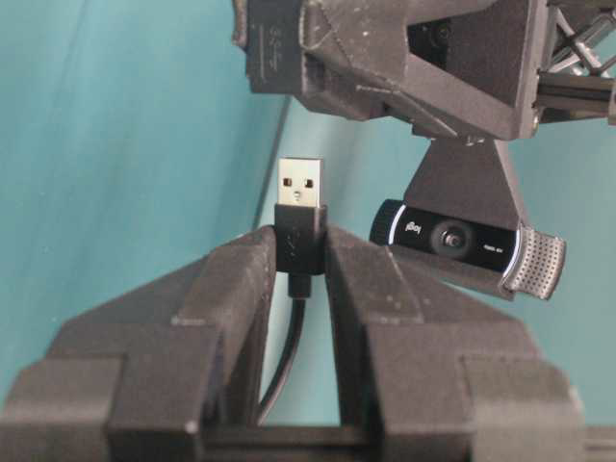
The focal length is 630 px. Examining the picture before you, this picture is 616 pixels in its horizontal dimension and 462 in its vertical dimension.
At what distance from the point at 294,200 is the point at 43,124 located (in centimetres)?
20.7

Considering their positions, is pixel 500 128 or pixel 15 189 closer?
pixel 500 128

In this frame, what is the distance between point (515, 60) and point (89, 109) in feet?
0.83

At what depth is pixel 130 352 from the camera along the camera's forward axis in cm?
7.7

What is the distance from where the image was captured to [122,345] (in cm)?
7.9

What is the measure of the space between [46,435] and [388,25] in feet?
0.30

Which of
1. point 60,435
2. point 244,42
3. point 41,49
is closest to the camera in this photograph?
point 60,435

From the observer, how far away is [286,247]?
0.16 metres

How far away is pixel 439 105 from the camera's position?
0.14 meters

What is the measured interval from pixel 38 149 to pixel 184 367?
0.28m

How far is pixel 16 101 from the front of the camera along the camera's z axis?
0.29 m

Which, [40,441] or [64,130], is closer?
[40,441]

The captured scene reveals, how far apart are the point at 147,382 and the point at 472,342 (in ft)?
0.13

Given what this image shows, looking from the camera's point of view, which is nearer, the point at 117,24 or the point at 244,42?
the point at 244,42

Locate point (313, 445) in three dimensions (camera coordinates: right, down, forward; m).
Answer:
(0.001, 0.024, 0.073)

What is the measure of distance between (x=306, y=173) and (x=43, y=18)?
7.84 inches

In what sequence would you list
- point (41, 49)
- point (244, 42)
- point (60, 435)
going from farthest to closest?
point (41, 49)
point (244, 42)
point (60, 435)

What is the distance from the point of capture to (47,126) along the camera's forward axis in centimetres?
31.6

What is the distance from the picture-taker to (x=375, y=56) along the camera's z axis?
120 mm

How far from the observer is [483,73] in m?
0.16

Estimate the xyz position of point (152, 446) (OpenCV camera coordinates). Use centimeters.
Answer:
(-1.6, 2.2, 6.6)

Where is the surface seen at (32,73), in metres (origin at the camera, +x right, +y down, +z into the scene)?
(-0.128, -0.078, 0.294)

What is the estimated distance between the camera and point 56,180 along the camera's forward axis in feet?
1.10
